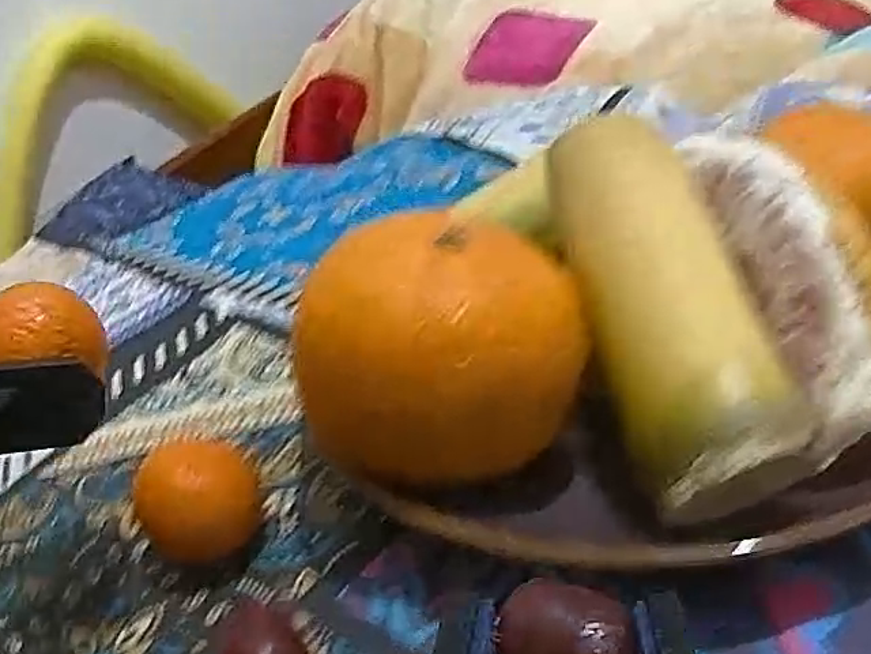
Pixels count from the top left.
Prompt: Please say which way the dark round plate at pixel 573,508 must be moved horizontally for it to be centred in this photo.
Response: left

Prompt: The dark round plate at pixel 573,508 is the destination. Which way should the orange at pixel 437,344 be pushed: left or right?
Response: right

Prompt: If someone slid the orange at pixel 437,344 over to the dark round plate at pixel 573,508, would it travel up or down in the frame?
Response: down

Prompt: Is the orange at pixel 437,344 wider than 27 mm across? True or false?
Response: True

